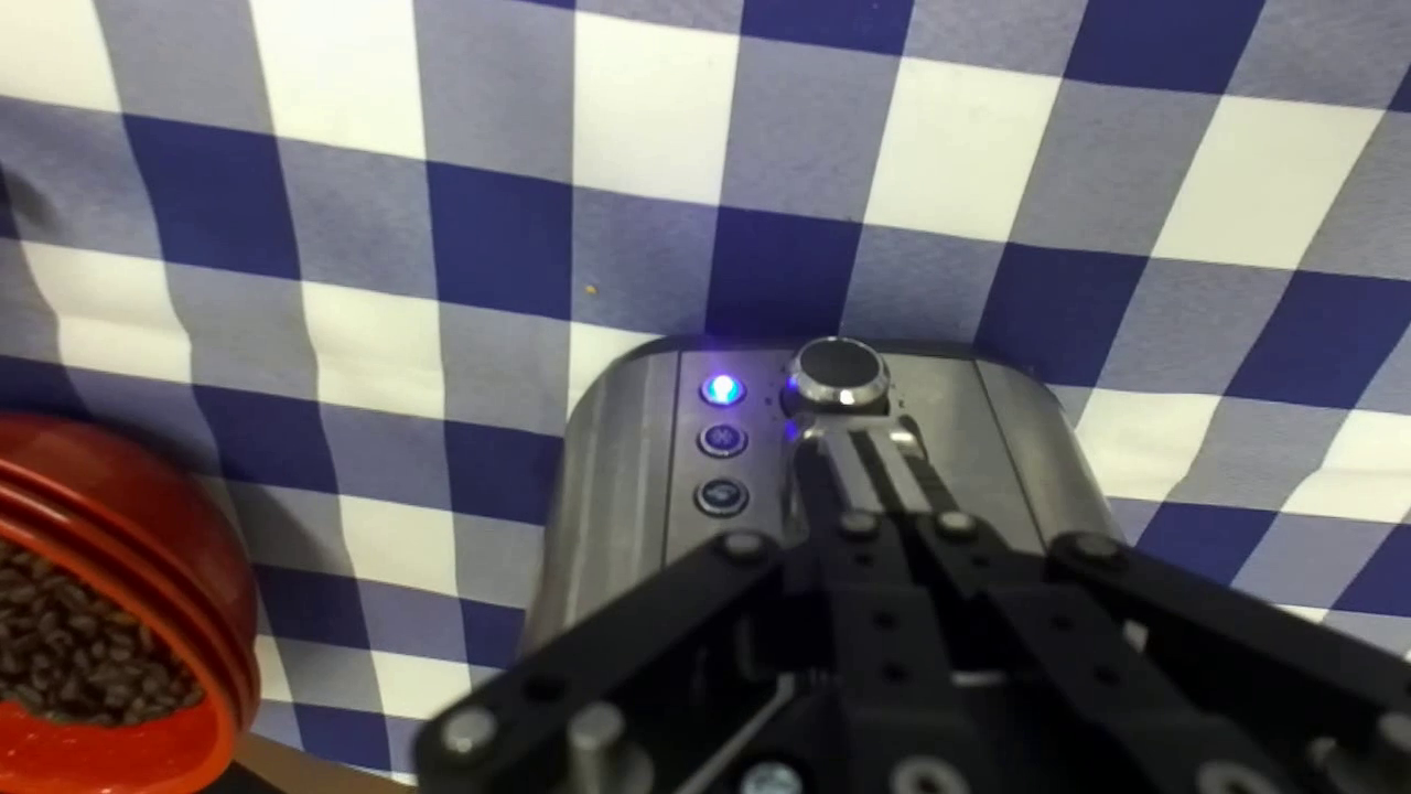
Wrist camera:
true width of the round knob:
2.4 cm.
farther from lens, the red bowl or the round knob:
The red bowl.
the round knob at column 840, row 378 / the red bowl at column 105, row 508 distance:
20.5 cm.
